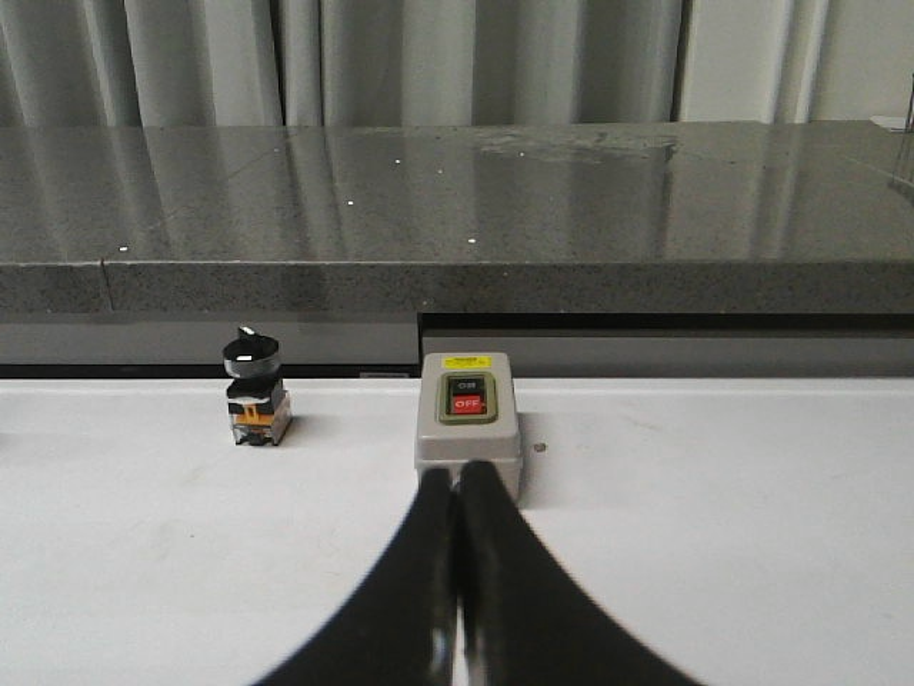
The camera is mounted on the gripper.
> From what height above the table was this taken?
25.9 centimetres.
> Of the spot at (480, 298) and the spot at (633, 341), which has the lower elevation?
The spot at (633, 341).
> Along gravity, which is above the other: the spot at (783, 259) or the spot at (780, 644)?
The spot at (783, 259).
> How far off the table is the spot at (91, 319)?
4.8 centimetres.
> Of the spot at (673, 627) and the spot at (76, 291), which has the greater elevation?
The spot at (76, 291).
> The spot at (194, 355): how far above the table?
1.6 centimetres.
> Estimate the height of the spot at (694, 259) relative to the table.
9.4 centimetres.
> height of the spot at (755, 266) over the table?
9.2 centimetres.
